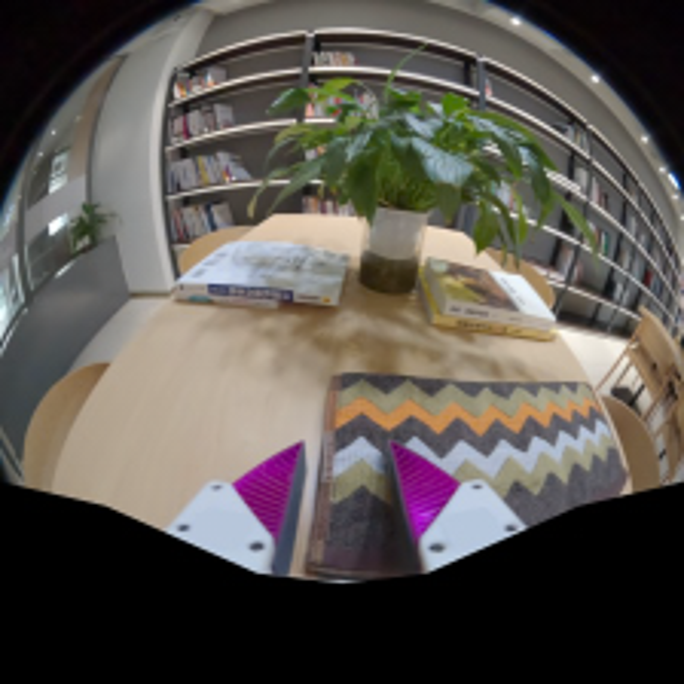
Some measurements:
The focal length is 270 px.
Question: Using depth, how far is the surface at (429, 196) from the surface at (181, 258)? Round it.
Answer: about 0.57 m

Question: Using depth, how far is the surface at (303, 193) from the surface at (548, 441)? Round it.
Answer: about 1.81 m

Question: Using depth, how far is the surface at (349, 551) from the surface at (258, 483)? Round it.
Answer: about 0.08 m

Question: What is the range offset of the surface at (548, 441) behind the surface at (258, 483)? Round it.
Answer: about 0.08 m

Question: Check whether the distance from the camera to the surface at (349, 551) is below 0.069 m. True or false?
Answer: false

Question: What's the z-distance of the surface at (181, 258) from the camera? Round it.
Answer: about 0.55 m

